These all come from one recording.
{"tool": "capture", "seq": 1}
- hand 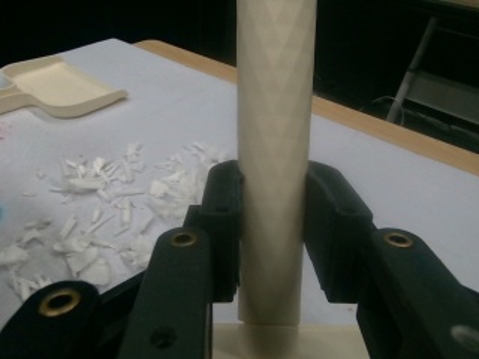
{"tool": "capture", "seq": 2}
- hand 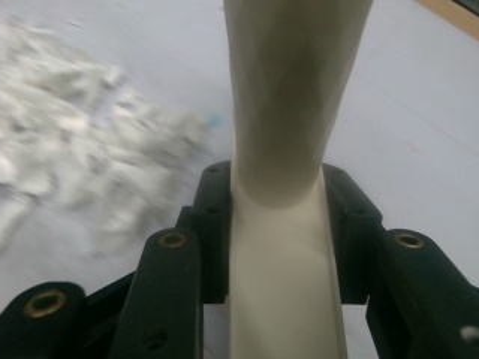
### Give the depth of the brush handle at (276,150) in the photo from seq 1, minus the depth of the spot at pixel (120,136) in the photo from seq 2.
-3.5 inches.

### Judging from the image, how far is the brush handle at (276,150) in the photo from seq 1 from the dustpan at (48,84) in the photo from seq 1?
19.9 inches.

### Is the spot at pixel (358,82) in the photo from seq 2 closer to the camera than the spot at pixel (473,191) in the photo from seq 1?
Yes.

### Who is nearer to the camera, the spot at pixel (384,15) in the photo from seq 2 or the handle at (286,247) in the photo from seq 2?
The handle at (286,247) in the photo from seq 2.

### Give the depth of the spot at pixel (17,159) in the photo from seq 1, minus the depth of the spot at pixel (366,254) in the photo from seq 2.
10.7 inches.

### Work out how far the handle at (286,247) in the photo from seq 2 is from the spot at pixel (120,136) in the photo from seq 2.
5.1 inches.

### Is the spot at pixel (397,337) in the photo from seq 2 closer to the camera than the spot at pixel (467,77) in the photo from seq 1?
Yes.

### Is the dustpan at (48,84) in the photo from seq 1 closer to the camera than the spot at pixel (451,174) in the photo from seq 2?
No.

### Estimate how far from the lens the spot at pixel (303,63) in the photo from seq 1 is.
3.5 inches.

